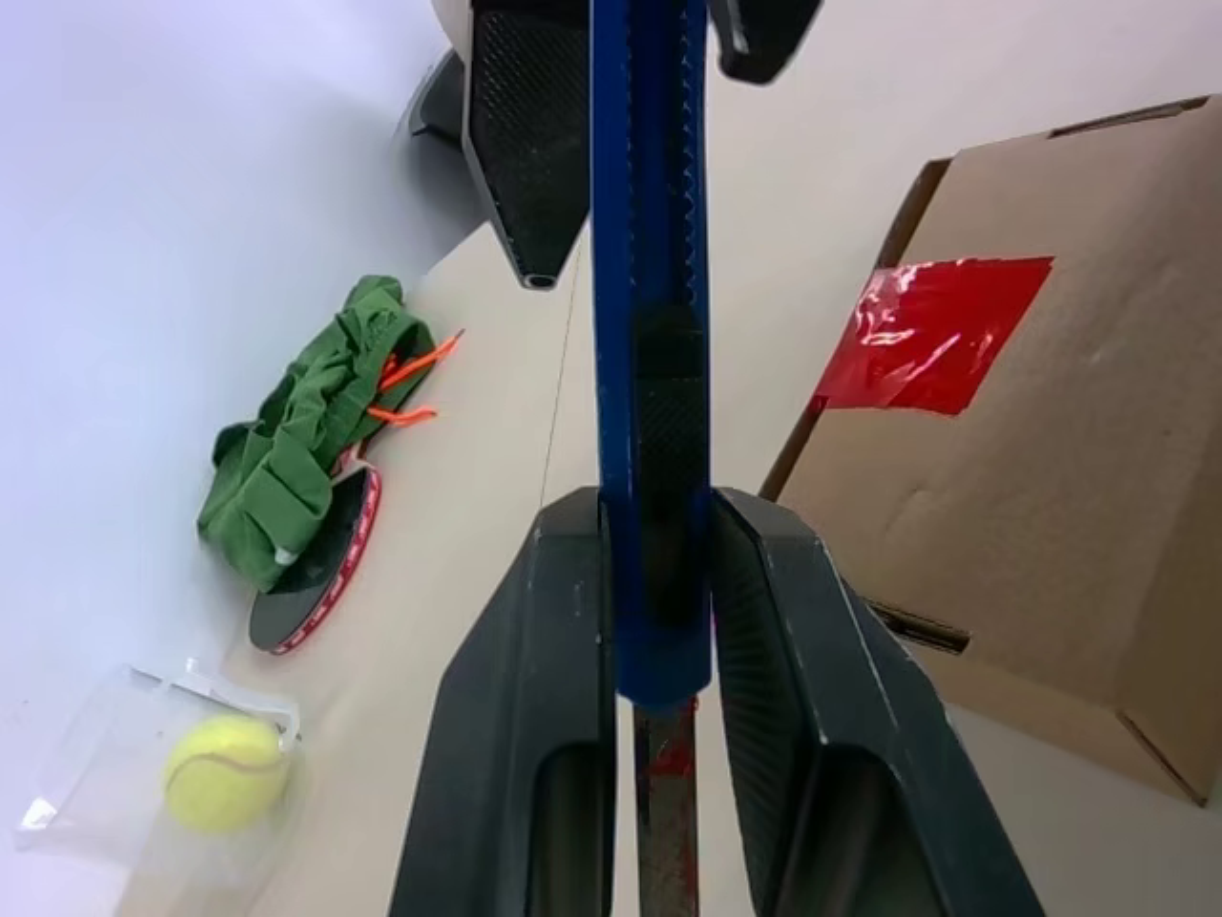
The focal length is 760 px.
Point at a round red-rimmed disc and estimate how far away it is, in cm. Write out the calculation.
Location: (316, 575)
Opposite edges: (261, 650), (379, 479)
Apparent size = sqrt((379 - 261)^2 + (650 - 479)^2) = 208 px
Physical size ≈ 15.4 cm
Depth = focal length * physical size / apparent size = 760 * 15.4 / 208 = 56.3 cm
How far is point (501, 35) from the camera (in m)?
0.129
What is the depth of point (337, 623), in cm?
51.6
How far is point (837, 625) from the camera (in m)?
0.067
